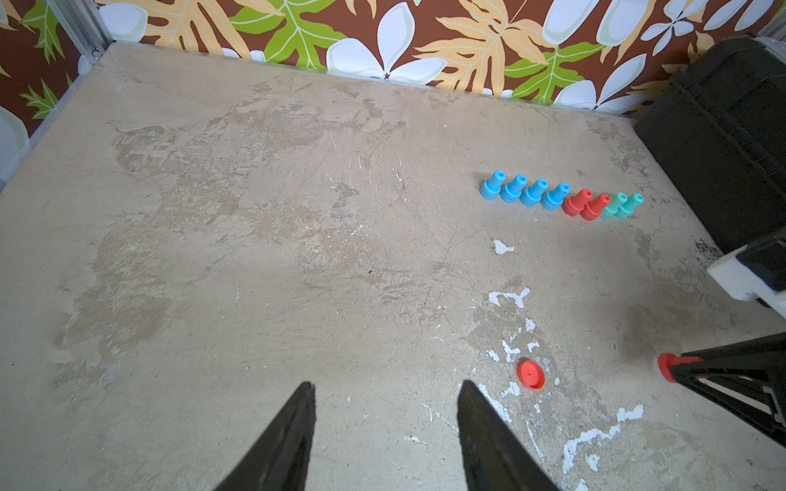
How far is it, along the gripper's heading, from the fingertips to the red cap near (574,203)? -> roughly 0.333 meters
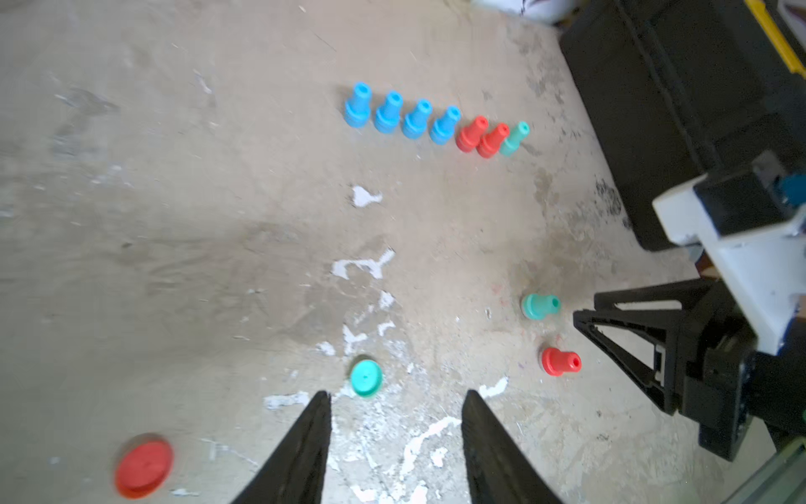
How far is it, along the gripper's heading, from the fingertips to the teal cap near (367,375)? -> roughly 0.101 meters
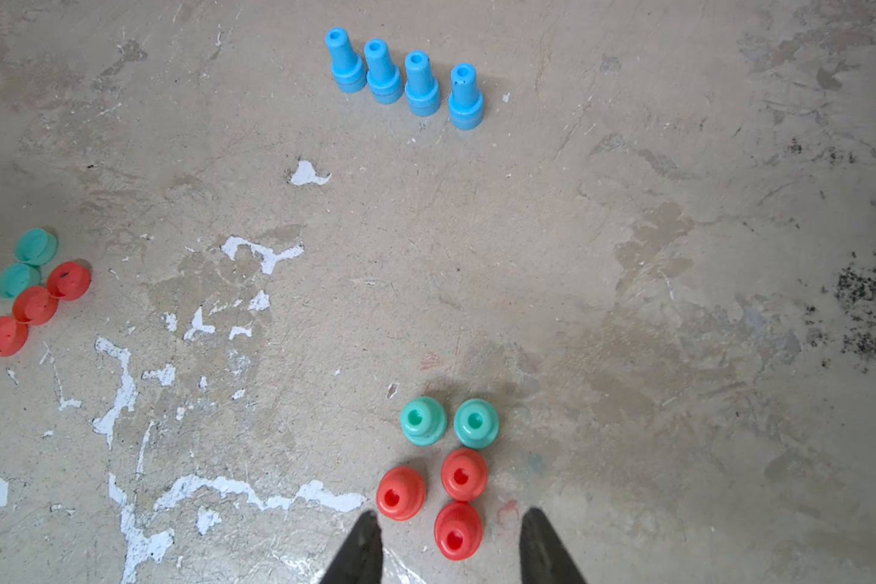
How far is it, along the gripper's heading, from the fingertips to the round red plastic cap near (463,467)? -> roughly 0.084 meters
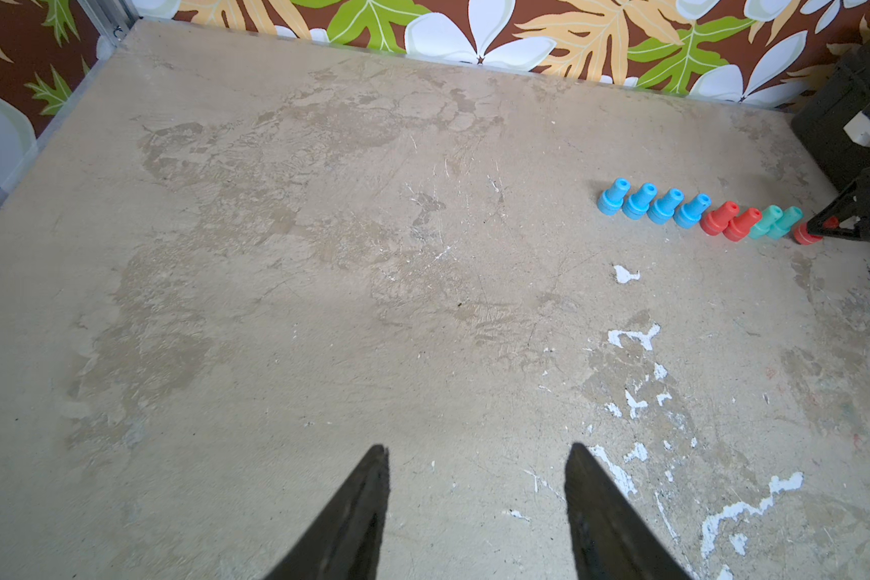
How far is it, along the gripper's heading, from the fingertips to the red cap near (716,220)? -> roughly 0.329 meters
